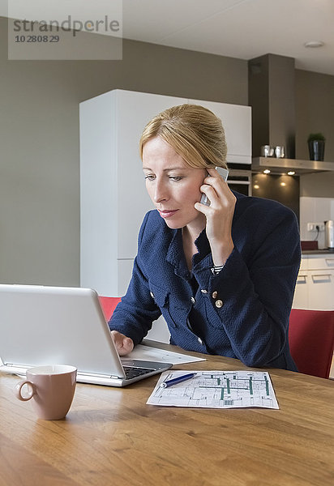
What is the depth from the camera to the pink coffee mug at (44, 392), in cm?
105.6
